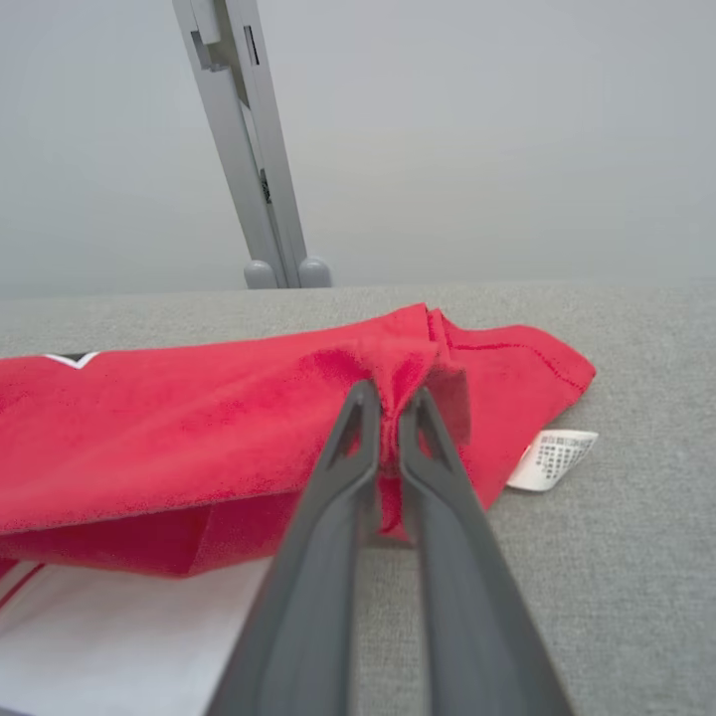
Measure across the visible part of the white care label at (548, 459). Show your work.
Real size: about 3.3 cm
Endpoints: (523, 490), (574, 429)
Size in pixels = sqrt((574 - 523)^2 + (490 - 429)^2) = 80 px
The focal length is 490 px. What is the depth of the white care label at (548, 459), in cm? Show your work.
Depth = focal length * real size / size in pixels = 490 * 3.3 / 80 = 20.2 cm
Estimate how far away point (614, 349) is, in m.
0.269
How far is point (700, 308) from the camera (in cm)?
29.9
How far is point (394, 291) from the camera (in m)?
0.346
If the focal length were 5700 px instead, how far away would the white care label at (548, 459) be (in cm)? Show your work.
Depth = focal length * real size / size in pixels = 5700 * 3.3 / 80 = 235.1 cm
